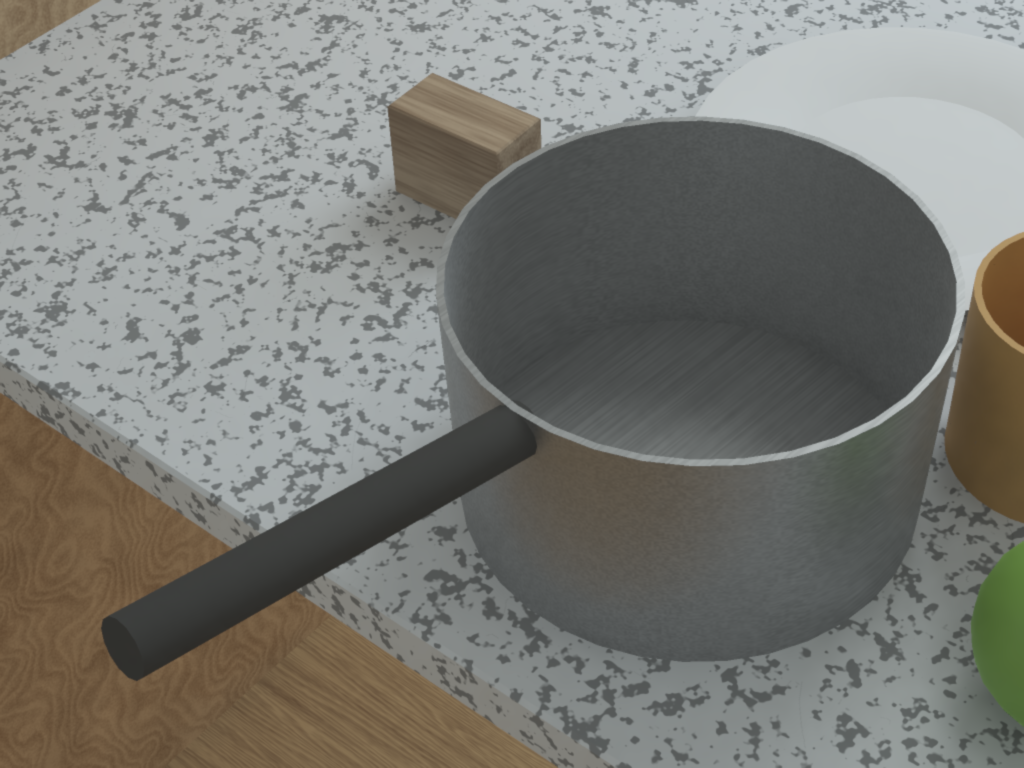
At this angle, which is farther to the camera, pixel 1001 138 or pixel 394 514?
pixel 1001 138

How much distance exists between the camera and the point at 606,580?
67.4 centimetres

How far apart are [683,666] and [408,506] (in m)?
0.155

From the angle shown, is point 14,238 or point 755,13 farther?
point 755,13

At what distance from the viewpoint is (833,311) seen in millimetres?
791

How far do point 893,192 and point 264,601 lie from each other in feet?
1.032

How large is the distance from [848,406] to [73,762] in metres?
0.794

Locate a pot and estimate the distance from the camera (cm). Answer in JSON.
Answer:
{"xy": [655, 352], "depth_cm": 81.7}

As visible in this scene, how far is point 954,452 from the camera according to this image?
75.9 cm

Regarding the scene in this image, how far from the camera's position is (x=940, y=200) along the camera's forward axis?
0.886 m

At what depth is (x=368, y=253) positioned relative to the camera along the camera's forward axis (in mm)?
880

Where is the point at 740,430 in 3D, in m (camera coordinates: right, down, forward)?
(0.099, 0.020, 0.780)

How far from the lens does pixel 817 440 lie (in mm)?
775

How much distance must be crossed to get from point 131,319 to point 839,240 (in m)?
0.331

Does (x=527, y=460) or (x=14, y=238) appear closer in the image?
(x=527, y=460)

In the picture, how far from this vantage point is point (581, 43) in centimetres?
100.1

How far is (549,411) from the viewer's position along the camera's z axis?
0.793 m

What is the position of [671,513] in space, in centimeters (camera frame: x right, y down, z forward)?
(5.6, 4.6, 63.6)
